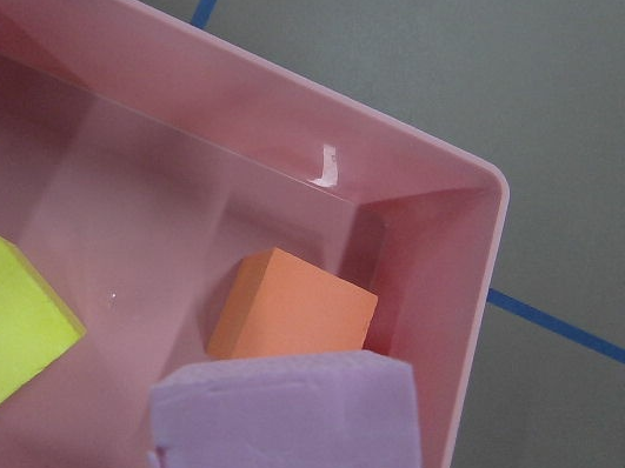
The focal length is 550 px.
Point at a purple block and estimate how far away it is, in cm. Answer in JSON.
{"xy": [323, 419], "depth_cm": 13.5}
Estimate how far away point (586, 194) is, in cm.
40.1
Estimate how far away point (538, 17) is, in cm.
42.0
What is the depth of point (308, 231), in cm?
33.7
